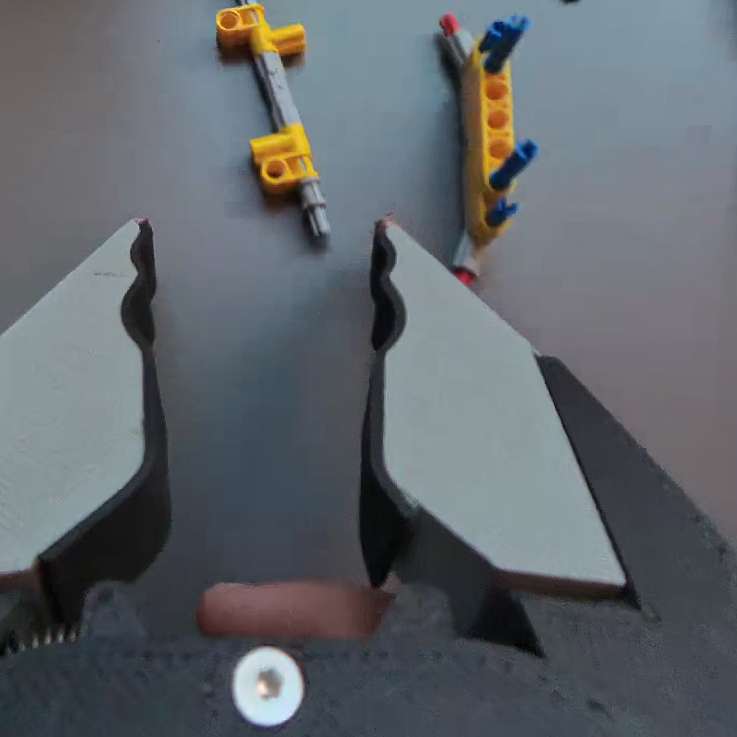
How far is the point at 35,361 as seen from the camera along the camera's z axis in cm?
8.3

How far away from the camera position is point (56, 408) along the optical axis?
7.7cm

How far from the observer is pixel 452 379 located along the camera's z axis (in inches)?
3.65

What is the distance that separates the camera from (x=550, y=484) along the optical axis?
8.0 cm

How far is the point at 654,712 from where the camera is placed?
0.205 feet

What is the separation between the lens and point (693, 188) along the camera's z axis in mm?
178

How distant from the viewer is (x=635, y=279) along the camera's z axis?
6.77 inches

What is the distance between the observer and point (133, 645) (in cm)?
5.5

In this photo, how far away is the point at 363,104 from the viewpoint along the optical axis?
0.539ft
